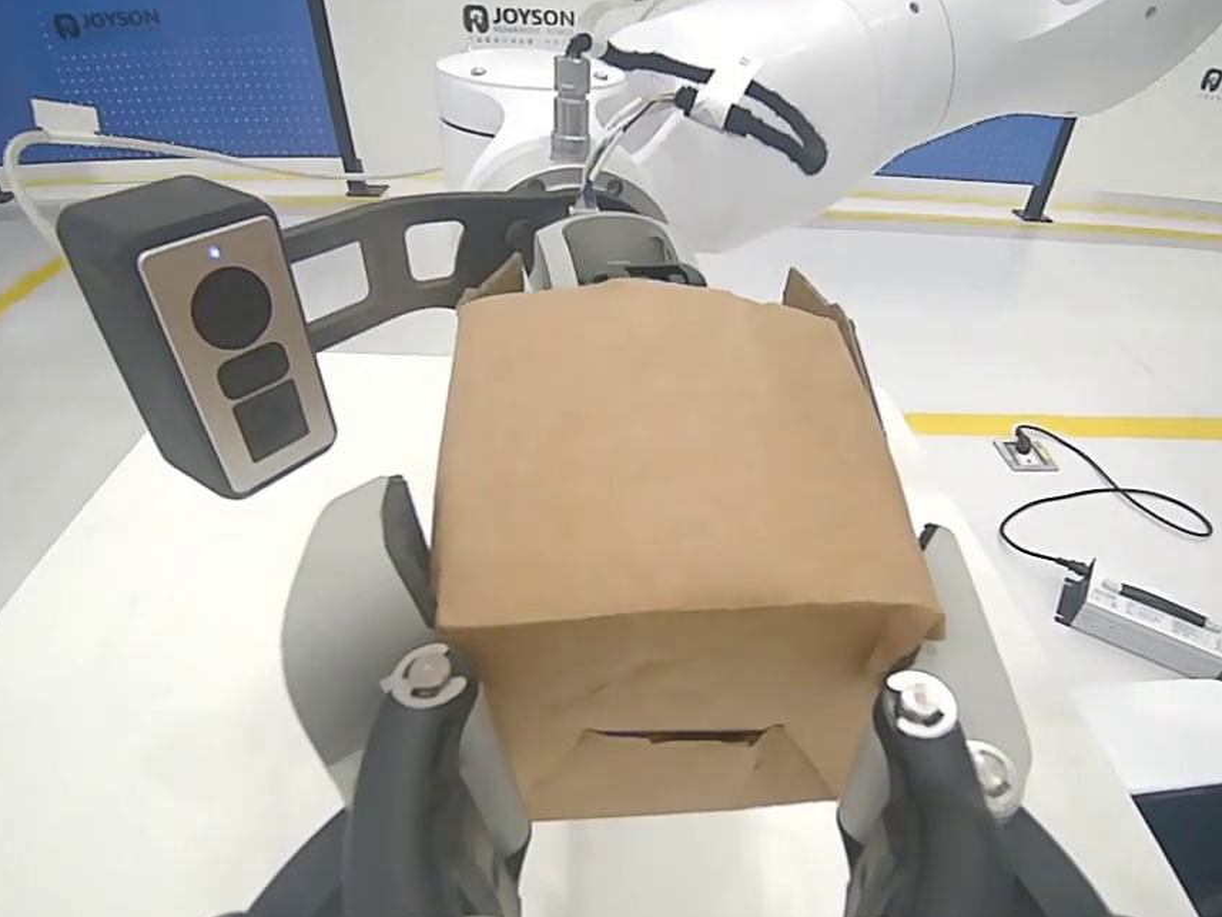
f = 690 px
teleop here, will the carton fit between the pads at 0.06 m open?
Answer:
no
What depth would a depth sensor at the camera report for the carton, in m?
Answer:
Depth: 0.120 m.
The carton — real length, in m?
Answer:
It's 0.106 m long.
